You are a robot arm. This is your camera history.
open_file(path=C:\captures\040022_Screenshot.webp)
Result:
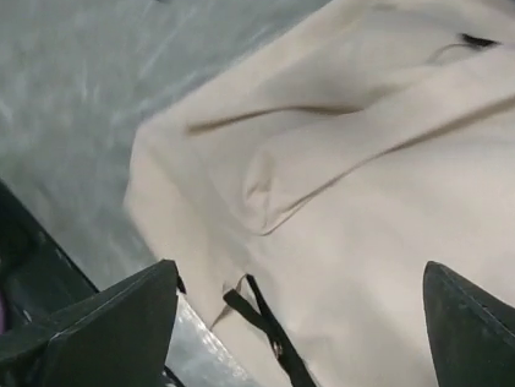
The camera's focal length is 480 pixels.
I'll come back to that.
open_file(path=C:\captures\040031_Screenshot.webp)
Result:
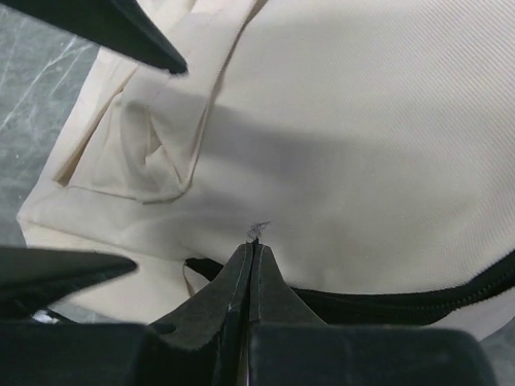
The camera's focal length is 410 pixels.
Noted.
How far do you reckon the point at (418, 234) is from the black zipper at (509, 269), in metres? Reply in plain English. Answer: Close to 0.031 m.
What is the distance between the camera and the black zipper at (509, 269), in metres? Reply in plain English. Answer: Its depth is about 0.127 m.
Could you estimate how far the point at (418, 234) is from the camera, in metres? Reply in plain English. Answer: Its depth is about 0.147 m.
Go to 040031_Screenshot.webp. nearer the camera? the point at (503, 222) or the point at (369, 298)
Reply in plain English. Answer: The point at (503, 222) is in front.
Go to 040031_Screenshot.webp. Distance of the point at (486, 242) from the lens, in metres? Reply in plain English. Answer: I'd estimate 0.132 m.
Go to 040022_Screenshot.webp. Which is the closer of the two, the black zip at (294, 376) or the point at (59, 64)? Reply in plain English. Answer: Closer: the black zip at (294, 376)
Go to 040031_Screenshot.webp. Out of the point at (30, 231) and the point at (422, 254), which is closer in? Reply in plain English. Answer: The point at (422, 254) is closer to the camera.
